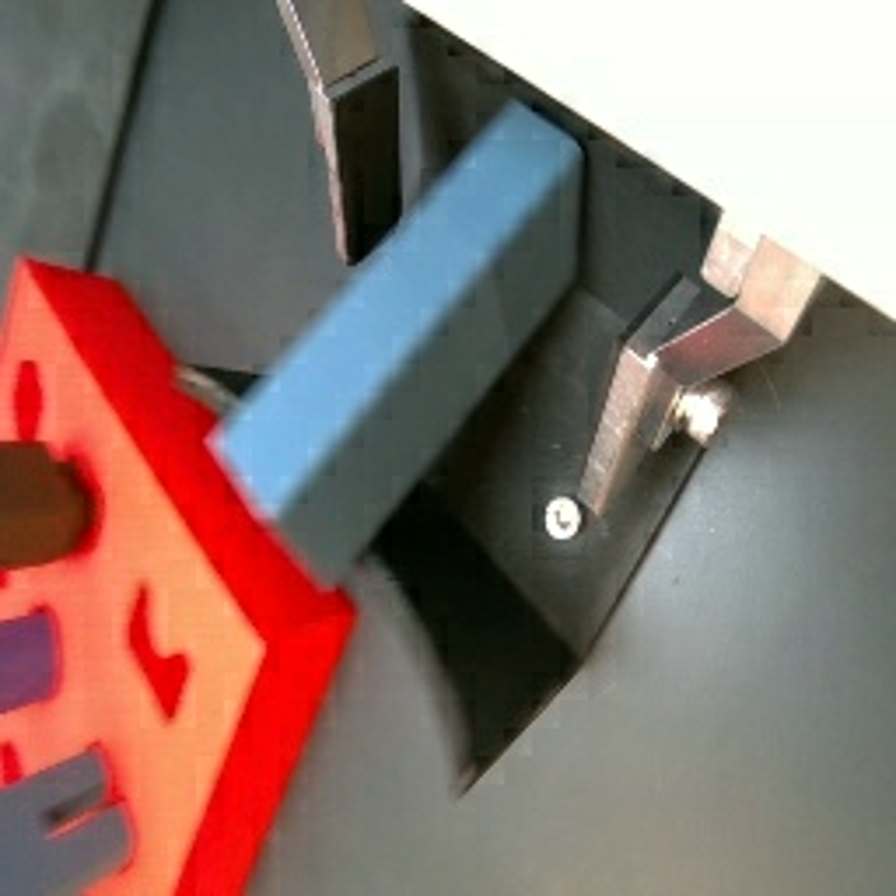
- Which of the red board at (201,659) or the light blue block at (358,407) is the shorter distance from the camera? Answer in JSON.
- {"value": "light blue block"}
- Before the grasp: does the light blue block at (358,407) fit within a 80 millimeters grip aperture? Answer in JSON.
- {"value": true}
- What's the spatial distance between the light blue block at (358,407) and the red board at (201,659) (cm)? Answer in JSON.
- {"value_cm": 12.6}
